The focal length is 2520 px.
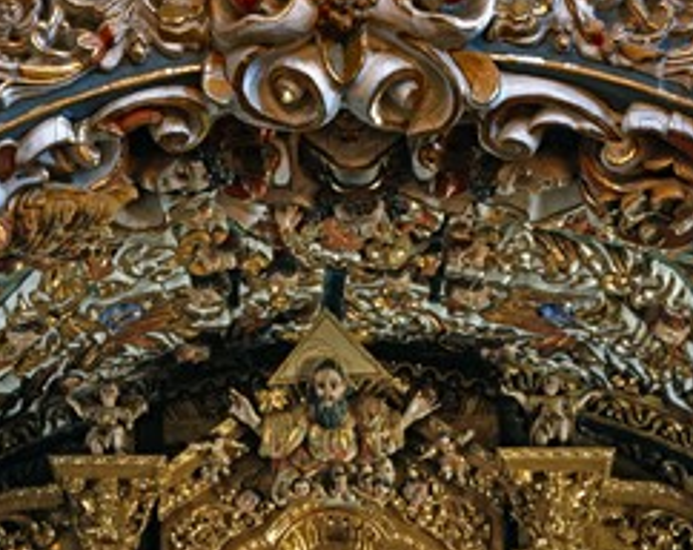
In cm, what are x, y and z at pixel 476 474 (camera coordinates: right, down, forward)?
(74, 113, 1423)

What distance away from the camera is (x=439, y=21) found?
978 cm

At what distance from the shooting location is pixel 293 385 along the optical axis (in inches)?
547

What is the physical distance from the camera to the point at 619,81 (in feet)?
32.4

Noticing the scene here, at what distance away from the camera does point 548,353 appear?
13827 millimetres

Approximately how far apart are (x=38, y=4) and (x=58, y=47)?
0.19m

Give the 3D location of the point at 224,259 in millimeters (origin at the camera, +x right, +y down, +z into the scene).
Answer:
(-610, -79, 12611)

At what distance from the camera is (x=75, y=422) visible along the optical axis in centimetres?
1422

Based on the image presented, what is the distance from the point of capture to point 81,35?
988 centimetres

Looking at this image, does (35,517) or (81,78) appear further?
(35,517)

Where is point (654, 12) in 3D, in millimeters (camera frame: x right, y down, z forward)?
(1213, -1032, 9943)

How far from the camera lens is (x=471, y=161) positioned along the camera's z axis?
10311 mm

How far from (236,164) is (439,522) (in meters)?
4.30

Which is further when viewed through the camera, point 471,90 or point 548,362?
point 548,362

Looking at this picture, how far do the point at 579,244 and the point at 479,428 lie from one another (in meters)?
2.12

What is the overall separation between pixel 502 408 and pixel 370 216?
3.05 metres

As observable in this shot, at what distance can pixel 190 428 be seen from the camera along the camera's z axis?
14364mm

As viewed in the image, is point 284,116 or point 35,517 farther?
point 35,517

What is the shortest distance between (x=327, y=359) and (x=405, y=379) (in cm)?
77

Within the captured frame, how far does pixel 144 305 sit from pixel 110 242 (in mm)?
1323

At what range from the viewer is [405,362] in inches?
563
